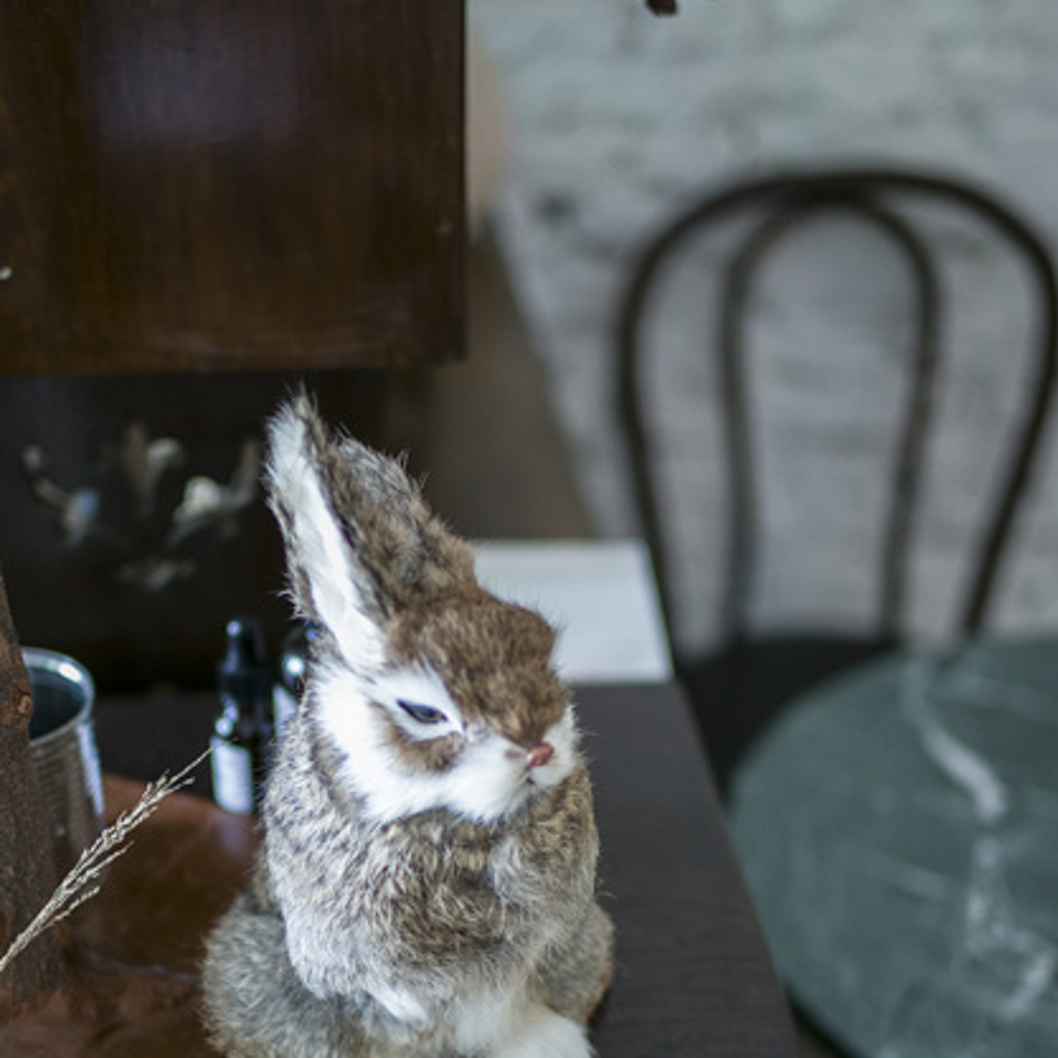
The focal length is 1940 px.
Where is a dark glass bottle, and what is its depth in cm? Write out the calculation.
Position in the image: (242, 719)
Endpoints: (239, 813), (244, 617)
Size in the image = sqrt((244 - 239)^2 + (813 - 617)^2) = 196 px
True size: about 9.1 cm
Depth = focal length * true size / size in the image = 1940 * 9.1 / 196 = 90.1 cm
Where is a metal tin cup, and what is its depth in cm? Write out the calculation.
Position in the image: (64, 749)
Endpoints: (54, 650), (74, 861)
Size in the image = sqrt((74 - 54)^2 + (861 - 650)^2) = 212 px
True size: about 8.8 cm
Depth = focal length * true size / size in the image = 1940 * 8.8 / 212 = 80.5 cm
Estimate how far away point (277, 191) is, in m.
0.870
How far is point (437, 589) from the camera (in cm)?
66.6
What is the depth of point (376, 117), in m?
0.853
